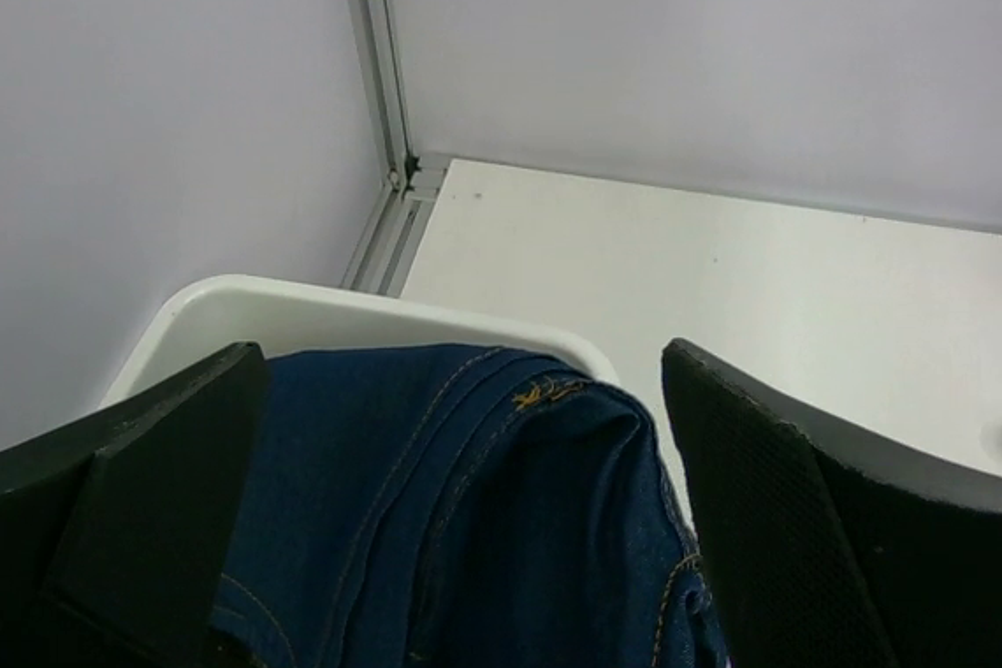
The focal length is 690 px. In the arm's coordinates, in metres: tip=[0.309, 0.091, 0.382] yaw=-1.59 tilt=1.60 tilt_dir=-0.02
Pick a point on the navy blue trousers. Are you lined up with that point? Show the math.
Navy blue trousers: at (479, 552)
Spot straight below the gripper: (485, 607)
Offset right in the image ≈ -0.002 m
Offset up in the image ≈ 0.020 m
Image right, in the arm's axes = (cos(yaw), sin(yaw)) = (cos(-1.59), sin(-1.59)) = (-0.019, -1.000)
Image up, in the arm's axes = (-sin(yaw), cos(yaw)) = (1.000, -0.019)
Move = offset right × image right + offset up × image up = -0.002 × (-0.019, -1.000) + 0.020 × (1.000, -0.019) = (0.020, 0.002) m
Goal = tip + move = (0.309, 0.091) + (0.020, 0.002) = (0.329, 0.093) m
Length of the move = √(0.020² + 0.002²) = 0.02010 m
Lined up (within 0.02 m)? 0.02010 ≥ 0.02, so no
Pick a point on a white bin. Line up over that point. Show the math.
White bin: at (322, 312)
Spot straight below the gripper: (485, 607)
Offset right in the image ≈ -0.096 m
Offset up in the image ≈ 0.173 m
Image right, in the arm's axes = (cos(yaw), sin(yaw)) = (cos(-1.59), sin(-1.59)) = (-0.019, -1.000)
Image up, in the arm's axes = (-sin(yaw), cos(yaw)) = (1.000, -0.019)
Move = offset right × image right + offset up × image up = -0.096 × (-0.019, -1.000) + 0.173 × (1.000, -0.019) = (0.175, 0.093) m
Goal = tip + move = (0.309, 0.091) + (0.175, 0.093) = (0.484, 0.184) m
Length of the move = √(0.175² + 0.093²) = 0.198 m
Lined up before the move (within 0.02 m)? 0.198 ≥ 0.02, so no
